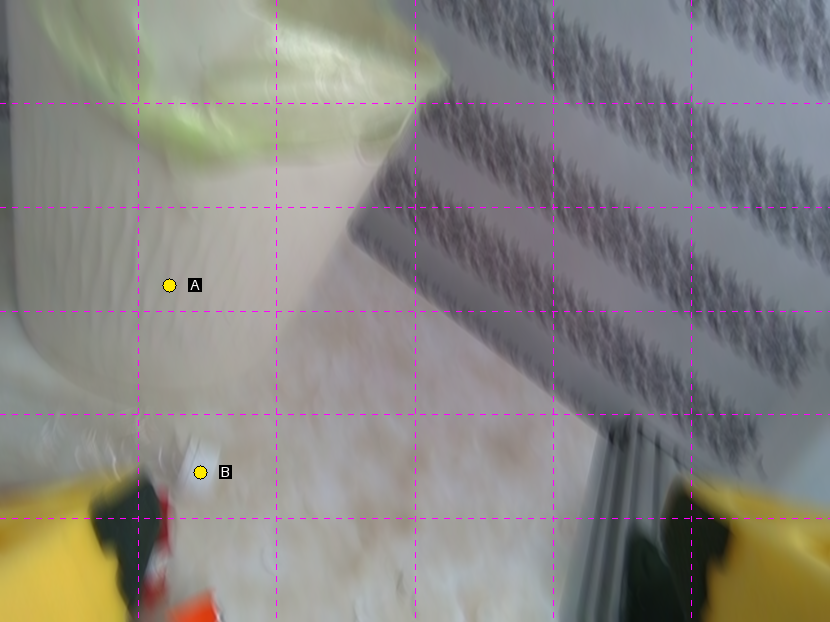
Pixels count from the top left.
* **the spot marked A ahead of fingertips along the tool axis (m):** 0.22
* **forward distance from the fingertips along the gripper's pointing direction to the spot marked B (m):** 0.18
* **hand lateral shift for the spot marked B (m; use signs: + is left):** 0.13
